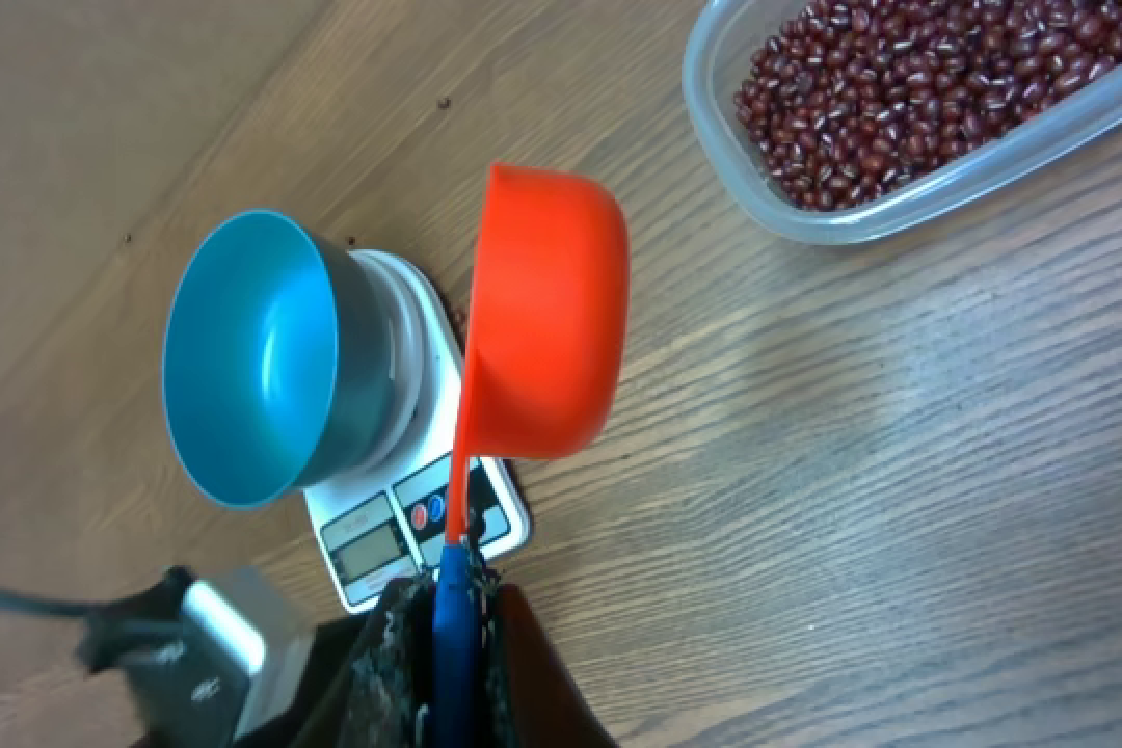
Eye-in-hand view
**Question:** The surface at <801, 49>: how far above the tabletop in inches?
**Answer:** ~1.8 inches.

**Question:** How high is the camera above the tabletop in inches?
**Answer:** ~12.7 inches.

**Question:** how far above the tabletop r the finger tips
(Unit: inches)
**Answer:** ~9.6 inches.

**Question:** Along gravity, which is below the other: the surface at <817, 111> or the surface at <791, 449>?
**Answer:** The surface at <791, 449>.

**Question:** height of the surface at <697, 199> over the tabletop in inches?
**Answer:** ~0.0 inches.

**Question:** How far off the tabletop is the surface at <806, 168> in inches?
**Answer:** ~1.7 inches.

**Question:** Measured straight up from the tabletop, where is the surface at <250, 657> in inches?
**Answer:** ~7.4 inches.

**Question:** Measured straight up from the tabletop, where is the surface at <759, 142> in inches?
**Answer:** ~1.6 inches.

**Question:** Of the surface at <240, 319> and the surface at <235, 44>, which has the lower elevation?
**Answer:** The surface at <235, 44>.

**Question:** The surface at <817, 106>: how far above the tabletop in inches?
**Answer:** ~1.9 inches.

